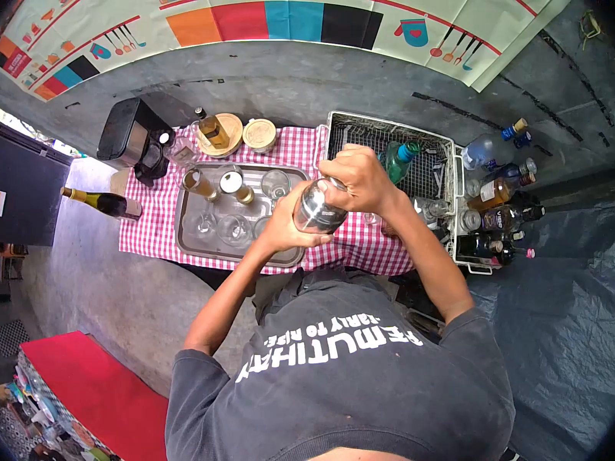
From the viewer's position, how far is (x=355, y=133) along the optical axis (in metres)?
0.68

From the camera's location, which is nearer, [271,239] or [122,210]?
[271,239]

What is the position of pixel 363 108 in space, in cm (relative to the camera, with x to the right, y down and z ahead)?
(16.0, -34.8, 59.8)

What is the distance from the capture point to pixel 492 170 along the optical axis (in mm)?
574

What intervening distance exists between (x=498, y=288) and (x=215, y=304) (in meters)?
0.93

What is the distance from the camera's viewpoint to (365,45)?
361 mm

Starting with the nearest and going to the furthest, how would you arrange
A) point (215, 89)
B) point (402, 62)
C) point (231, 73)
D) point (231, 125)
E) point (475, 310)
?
point (475, 310), point (402, 62), point (231, 73), point (215, 89), point (231, 125)

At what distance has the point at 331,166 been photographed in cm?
29.5

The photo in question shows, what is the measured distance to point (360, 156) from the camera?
289 mm

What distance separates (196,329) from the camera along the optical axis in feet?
1.17

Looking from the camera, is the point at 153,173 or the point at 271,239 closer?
the point at 271,239

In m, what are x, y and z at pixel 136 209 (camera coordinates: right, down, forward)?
(-0.583, -0.073, 0.656)

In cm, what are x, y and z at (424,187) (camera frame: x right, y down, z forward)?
(37.1, -13.7, 68.0)

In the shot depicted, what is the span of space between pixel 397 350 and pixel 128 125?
0.76 m

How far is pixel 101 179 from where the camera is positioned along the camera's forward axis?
4.387 ft

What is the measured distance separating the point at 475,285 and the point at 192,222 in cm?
105.3

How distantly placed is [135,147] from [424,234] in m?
0.73

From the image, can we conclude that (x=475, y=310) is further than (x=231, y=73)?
No

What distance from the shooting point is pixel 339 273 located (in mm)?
496

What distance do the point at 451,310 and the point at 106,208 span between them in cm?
93.6

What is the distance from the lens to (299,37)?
36.1 cm

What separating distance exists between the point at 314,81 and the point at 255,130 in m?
0.24

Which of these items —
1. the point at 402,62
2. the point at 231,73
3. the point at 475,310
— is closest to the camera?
the point at 475,310
